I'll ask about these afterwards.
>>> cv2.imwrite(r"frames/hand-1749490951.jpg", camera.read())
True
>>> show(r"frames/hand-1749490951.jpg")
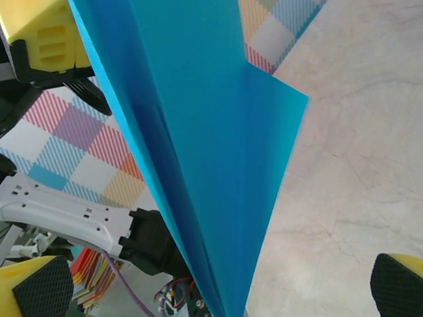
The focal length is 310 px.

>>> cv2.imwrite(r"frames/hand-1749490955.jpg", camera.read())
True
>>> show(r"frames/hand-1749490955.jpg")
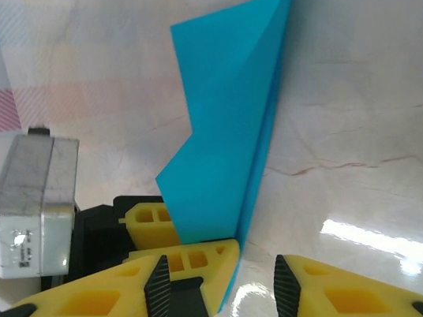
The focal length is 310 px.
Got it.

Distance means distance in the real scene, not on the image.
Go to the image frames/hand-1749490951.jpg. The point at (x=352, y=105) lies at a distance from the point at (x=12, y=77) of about forty-one centimetres.
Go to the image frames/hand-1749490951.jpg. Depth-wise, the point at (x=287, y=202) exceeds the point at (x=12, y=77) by twenty-eight centimetres.
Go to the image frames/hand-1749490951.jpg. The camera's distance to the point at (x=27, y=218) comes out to forty-five centimetres.
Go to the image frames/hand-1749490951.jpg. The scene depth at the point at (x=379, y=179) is thirty-four centimetres.
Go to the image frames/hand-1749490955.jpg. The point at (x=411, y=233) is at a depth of eleven centimetres.
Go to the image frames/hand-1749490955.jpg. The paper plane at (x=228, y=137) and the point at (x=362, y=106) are six centimetres apart.
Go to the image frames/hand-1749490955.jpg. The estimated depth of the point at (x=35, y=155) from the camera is eleven centimetres.
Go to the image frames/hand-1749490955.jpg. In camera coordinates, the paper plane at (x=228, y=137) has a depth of fifteen centimetres.
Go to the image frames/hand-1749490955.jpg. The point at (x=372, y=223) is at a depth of twelve centimetres.
